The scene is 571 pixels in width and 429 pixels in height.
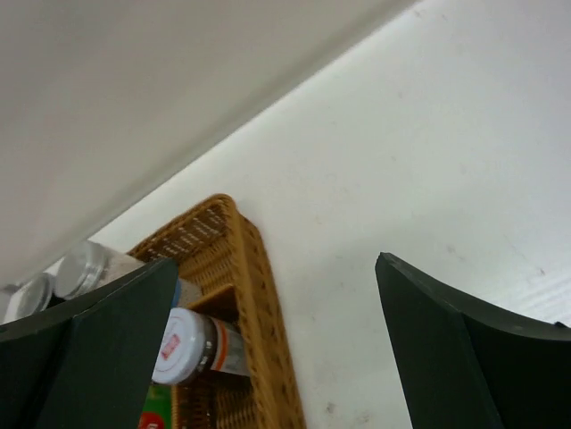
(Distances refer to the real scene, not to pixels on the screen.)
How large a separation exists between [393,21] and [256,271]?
39.4 centimetres

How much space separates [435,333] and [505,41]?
1.316ft

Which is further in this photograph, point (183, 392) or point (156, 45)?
point (156, 45)

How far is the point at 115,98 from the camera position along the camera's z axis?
1.709ft

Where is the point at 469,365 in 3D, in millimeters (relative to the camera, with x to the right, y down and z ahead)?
(38, 31, 72)

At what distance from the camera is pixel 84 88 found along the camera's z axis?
499 mm

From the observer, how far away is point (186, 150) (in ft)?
2.041

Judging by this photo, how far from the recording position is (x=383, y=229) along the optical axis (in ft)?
1.136

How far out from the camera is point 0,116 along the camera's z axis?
0.507 m

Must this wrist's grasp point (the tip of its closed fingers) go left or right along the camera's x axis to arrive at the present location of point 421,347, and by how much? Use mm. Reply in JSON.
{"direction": "right", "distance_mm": 43}

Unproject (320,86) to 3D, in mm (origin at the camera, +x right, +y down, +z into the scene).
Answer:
(49, -189, 506)

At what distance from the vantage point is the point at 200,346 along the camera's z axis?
0.283 meters

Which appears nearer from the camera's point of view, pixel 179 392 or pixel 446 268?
pixel 446 268

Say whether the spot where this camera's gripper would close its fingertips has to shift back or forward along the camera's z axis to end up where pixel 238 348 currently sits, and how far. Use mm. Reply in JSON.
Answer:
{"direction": "forward", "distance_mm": 166}

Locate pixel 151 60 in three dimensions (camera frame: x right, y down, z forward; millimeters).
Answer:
(-190, -220, 487)

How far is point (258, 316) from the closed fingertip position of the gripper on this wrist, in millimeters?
187

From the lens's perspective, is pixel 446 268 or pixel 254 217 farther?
pixel 254 217

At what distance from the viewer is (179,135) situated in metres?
0.595

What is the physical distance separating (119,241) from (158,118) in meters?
0.231

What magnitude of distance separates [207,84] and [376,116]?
0.880 feet

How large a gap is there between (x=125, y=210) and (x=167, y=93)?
25.5cm

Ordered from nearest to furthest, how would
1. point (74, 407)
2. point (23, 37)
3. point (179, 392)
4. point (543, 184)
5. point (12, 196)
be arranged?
point (74, 407), point (543, 184), point (179, 392), point (23, 37), point (12, 196)

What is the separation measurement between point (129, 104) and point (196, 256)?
0.262 meters

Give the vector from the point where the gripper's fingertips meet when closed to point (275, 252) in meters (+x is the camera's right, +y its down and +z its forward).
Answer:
(-0.009, 0.021, 0.261)

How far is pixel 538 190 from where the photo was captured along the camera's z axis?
28.4 cm

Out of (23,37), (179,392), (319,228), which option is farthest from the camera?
(23,37)

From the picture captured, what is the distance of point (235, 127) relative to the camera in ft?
1.915
